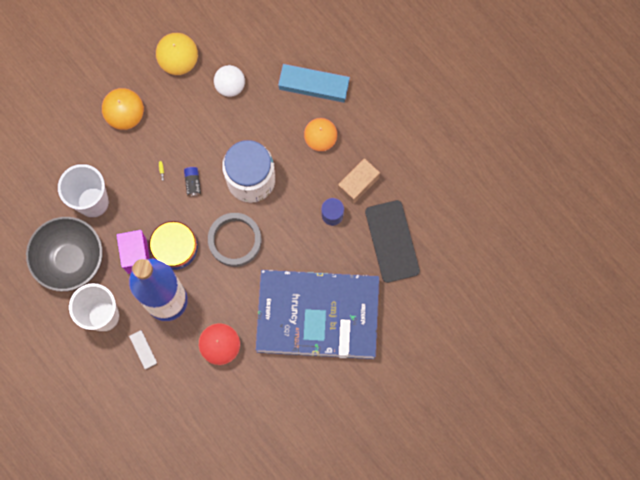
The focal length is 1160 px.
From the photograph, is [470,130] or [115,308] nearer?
[115,308]

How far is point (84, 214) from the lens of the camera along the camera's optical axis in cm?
211.4

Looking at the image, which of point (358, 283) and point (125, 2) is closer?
point (358, 283)

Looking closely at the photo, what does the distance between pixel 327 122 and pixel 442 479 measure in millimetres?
671

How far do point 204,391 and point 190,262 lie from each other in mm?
234

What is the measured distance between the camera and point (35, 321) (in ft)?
6.880

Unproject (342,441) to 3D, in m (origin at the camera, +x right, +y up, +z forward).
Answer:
(0.040, -0.355, 2.051)

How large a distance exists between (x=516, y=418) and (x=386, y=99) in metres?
0.635

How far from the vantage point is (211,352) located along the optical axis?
79.66 inches

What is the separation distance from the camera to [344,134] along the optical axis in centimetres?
217.4

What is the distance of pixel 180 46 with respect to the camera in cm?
213.7

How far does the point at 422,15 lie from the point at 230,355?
74.8 centimetres

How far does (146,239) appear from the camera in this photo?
2127 mm

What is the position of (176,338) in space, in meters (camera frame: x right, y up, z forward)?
(-0.258, -0.177, 2.090)

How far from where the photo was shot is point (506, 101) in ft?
7.180

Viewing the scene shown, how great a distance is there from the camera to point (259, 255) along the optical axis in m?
2.124

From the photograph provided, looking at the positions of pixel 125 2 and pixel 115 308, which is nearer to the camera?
pixel 115 308
